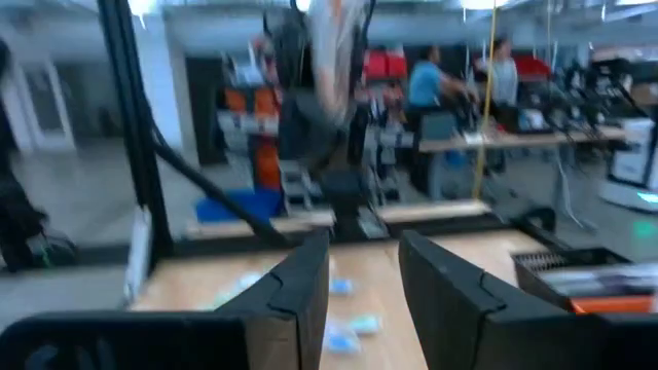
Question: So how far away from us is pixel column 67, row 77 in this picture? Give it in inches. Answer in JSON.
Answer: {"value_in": 160.8}

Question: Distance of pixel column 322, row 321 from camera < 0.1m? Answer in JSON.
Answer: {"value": true}

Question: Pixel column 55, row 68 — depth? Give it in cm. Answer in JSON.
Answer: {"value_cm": 402.6}

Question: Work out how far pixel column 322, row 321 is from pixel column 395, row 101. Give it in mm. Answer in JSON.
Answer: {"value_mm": 2275}

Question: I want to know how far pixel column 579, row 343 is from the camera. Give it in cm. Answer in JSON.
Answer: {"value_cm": 3.8}

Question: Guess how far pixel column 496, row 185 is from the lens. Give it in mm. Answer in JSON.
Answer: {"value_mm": 3512}

